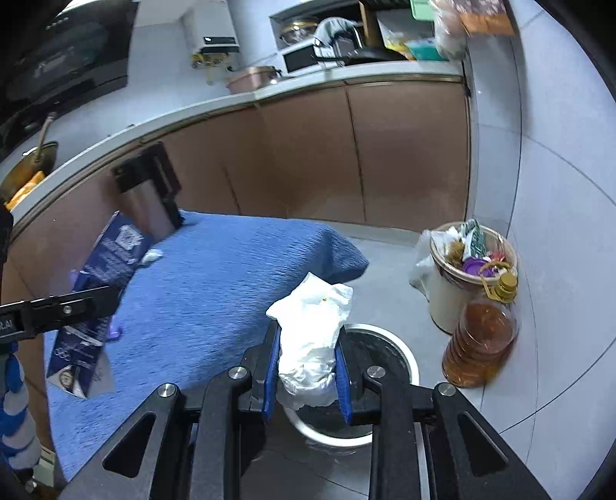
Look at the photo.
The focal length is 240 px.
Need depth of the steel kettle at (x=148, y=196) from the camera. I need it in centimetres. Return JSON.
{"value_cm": 47.6}
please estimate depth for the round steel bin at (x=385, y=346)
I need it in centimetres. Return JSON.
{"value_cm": 43.6}
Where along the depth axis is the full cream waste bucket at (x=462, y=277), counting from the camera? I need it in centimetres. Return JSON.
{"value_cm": 46.7}
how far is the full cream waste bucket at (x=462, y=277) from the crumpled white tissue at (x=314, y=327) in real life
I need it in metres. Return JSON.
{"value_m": 0.516}
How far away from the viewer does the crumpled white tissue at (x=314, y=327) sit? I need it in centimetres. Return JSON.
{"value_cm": 10.6}
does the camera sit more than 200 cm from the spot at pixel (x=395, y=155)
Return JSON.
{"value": false}
